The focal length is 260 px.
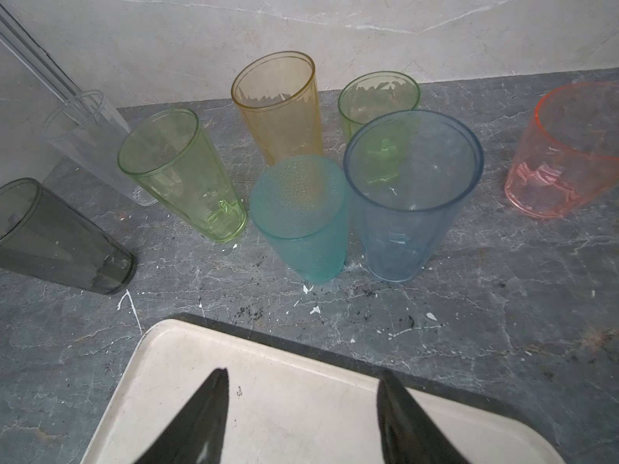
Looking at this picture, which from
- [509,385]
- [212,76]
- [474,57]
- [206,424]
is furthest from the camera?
[212,76]

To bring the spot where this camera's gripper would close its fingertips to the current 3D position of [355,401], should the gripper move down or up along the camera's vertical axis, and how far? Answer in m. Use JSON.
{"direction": "down", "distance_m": 0.087}

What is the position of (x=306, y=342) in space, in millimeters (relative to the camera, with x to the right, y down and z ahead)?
(-4, 104, 261)

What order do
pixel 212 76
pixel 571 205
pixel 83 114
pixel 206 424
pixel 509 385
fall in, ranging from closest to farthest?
1. pixel 206 424
2. pixel 509 385
3. pixel 571 205
4. pixel 83 114
5. pixel 212 76

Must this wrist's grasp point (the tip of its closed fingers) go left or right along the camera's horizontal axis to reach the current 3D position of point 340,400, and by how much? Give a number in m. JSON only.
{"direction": "right", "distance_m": 0.031}

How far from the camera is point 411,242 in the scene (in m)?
0.18

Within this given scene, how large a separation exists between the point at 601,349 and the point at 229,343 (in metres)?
0.32

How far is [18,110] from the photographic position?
52.6 centimetres

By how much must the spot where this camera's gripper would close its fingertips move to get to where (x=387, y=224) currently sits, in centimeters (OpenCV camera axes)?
(5.3, -5.5, 7.1)

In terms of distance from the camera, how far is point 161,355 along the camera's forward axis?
28.0 centimetres

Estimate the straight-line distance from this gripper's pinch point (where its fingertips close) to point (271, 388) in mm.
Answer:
176

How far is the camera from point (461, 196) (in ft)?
0.49

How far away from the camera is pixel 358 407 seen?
223 millimetres

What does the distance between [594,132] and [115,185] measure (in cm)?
55.4

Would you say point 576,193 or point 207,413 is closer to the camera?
point 207,413

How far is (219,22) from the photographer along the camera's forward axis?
42.0 cm

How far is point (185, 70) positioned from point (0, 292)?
1.527 ft

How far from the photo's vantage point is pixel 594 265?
24.4cm

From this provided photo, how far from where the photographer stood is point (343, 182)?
0.20 m

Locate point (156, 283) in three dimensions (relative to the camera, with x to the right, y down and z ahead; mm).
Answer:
(-200, 62, 331)

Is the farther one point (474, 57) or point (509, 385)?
point (474, 57)

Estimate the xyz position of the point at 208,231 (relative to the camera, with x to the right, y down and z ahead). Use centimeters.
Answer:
(-12.4, -0.1, 31.3)

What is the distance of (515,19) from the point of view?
348mm

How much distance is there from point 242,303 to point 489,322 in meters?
0.24

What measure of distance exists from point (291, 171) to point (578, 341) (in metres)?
0.27

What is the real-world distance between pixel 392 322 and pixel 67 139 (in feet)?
1.32

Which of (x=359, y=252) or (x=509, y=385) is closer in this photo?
(x=509, y=385)
